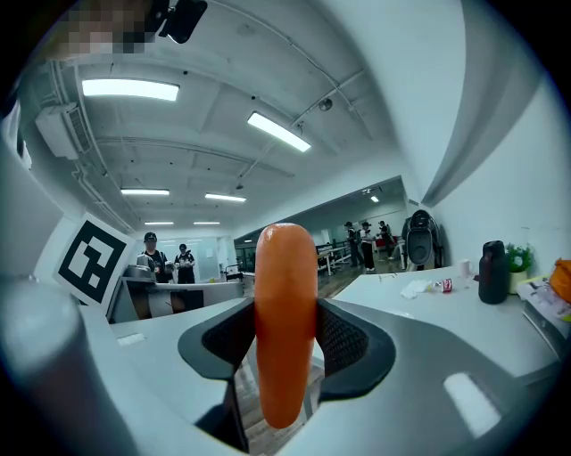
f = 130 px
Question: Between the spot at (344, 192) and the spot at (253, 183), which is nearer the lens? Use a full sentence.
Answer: Between the spot at (253, 183) and the spot at (344, 192), the one more in the foreground is the spot at (344, 192).

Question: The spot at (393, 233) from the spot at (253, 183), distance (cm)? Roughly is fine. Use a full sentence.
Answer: The vector from the spot at (393, 233) to the spot at (253, 183) has a length of 504 cm.

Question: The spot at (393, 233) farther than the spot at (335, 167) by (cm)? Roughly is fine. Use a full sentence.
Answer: The depth of the spot at (393, 233) minus the depth of the spot at (335, 167) comes out to 105 cm.

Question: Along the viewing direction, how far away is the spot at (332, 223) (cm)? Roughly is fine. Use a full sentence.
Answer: The depth at the spot at (332, 223) is 510 cm.

